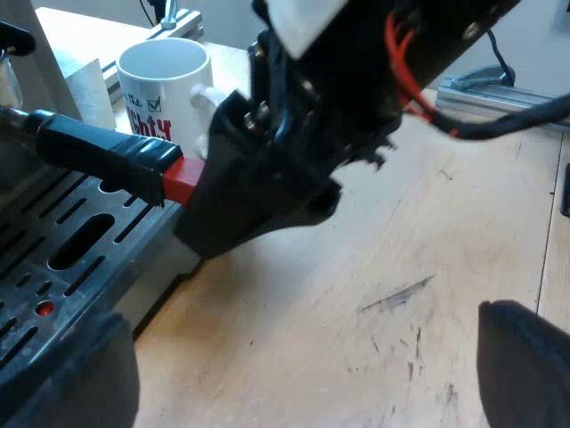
**Question:** How far back from the lens is the white printed mug near (165, 85)? No need to be exact.
**Answer:** 447 millimetres

**Question:** What's the distance between the pale wooden tabletop near (383, 285) and the white printed mug near (165, 85)? No need to be exact.
**Answer:** 240 millimetres

**Question:** Estimate the depth separation of the pale wooden tabletop near (383, 285) relative to pixel (492, 355). No need to be exact.
**Answer:** 299 millimetres

**Question:** Which is at a greater distance from the camera, pixel (101, 90) or pixel (30, 413)?
**Answer:** pixel (101, 90)

**Question:** Measure pixel (492, 355) to pixel (170, 129), straight line. No need to be exact.
**Answer:** 413 millimetres

**Question:** Distance, pixel (443, 204) to pixel (477, 130)? No need to be exact.
**Answer:** 311 millimetres

**Question:** Give me the depth of pixel (170, 129). No need to be exact.
**Answer:** 480 millimetres

